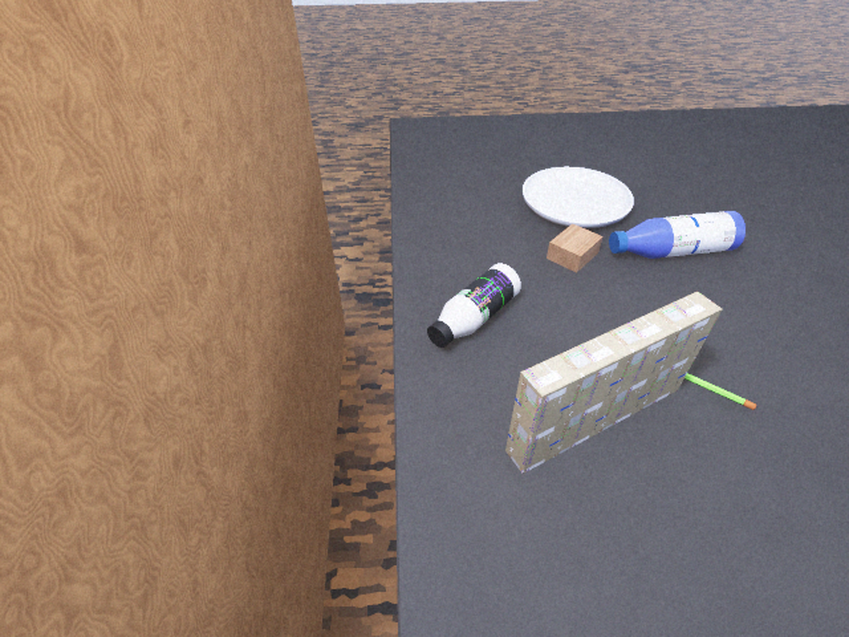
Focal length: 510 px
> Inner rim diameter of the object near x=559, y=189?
0.17 metres
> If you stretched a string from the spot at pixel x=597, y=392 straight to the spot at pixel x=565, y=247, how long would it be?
0.30 metres
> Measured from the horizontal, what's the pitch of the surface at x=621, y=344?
0°
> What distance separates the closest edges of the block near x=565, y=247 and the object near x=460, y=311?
0.10 metres
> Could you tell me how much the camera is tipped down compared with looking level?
44°
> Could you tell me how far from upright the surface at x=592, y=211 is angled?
90°
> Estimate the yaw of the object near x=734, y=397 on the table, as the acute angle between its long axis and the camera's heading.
53°
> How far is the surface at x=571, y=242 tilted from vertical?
90°
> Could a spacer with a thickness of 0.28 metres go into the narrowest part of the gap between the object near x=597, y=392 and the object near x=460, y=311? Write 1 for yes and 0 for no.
0
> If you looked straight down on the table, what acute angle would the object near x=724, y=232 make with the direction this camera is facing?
81°
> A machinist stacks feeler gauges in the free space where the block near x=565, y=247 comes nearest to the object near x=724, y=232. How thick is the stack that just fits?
0.01 metres
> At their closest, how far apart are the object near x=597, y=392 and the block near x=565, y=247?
0.19 metres
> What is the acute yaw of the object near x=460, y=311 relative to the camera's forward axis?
42°
